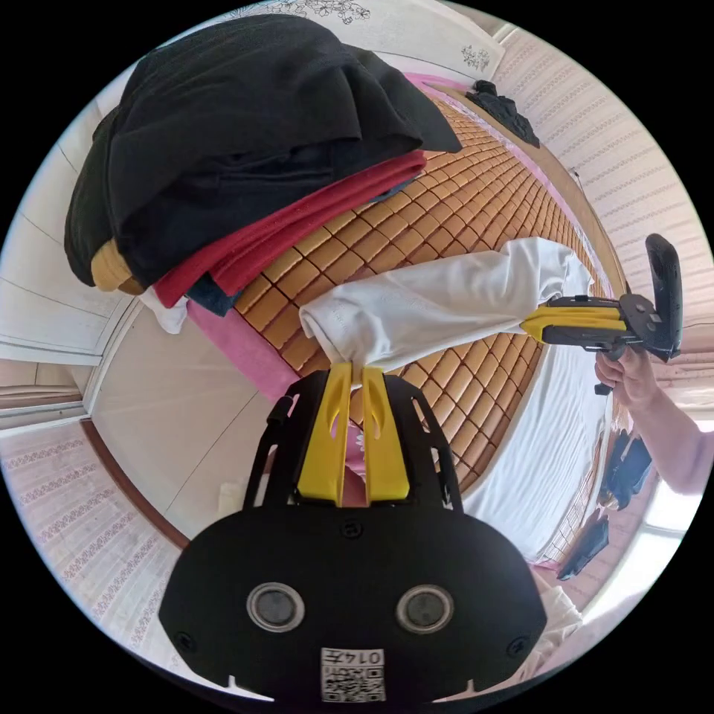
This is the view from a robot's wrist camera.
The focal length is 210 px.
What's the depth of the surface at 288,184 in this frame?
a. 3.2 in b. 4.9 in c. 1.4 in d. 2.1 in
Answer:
a
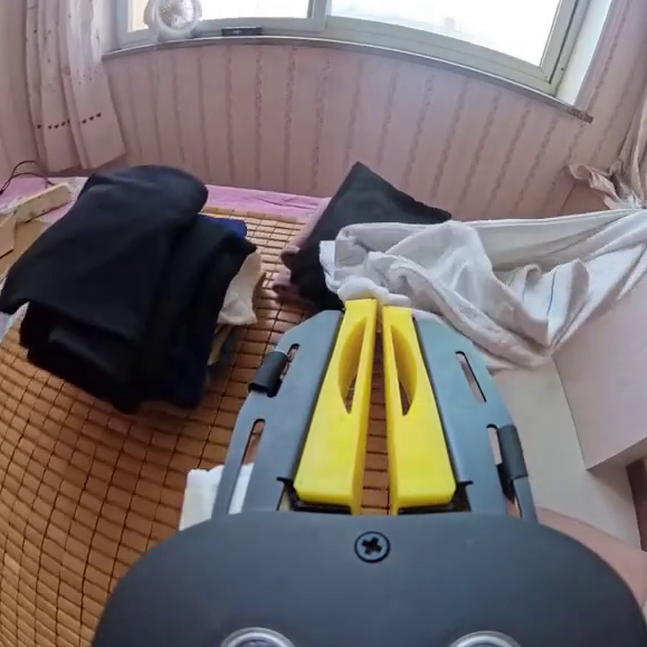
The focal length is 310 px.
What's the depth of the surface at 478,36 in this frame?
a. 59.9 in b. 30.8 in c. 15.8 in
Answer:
b
